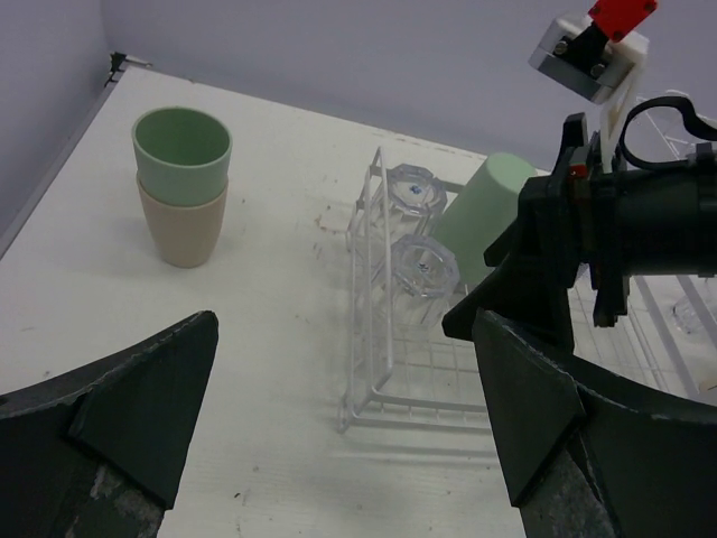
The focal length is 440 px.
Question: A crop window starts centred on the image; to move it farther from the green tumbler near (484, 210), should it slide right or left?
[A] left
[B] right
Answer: [A] left

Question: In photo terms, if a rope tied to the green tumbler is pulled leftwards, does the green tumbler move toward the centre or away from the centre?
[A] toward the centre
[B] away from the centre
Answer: [A] toward the centre

